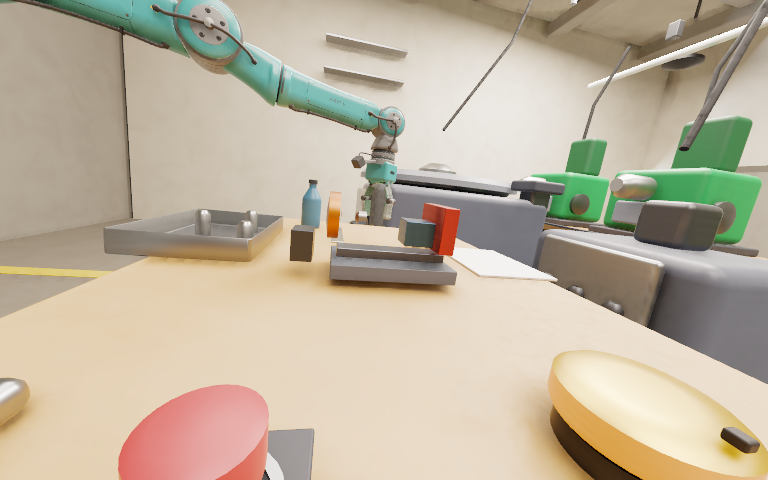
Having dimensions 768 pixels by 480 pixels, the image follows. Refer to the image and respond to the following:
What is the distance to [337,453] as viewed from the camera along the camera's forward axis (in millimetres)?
192

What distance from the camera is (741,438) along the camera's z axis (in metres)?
0.159

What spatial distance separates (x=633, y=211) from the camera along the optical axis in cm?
217.7

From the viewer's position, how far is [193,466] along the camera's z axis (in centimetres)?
9.5

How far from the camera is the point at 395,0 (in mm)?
4428

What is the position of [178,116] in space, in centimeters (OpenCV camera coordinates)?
(-315.8, -189.8, 423.9)

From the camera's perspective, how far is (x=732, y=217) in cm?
182.6

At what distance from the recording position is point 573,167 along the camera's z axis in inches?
126.93

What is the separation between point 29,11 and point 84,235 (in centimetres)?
232.1

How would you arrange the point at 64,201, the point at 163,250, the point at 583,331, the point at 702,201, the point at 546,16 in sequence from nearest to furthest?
1. the point at 583,331
2. the point at 163,250
3. the point at 702,201
4. the point at 64,201
5. the point at 546,16

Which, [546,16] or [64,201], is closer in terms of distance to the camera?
[64,201]

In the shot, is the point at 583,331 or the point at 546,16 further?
the point at 546,16

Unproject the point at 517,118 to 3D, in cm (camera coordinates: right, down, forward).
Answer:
(250.9, -228.3, 518.5)

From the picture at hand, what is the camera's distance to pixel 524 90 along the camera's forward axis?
5.098 metres

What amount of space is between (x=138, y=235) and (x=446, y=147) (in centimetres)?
510.7

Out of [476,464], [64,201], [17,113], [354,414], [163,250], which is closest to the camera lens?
[476,464]

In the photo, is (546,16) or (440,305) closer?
(440,305)

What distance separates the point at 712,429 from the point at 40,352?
1.749 ft

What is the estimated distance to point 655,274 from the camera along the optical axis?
841mm

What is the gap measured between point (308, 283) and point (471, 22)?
587.9cm

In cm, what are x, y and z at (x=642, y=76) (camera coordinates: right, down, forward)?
(511.0, -323.2, 545.3)

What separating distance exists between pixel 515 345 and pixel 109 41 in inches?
235.37

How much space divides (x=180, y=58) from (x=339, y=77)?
7.644ft
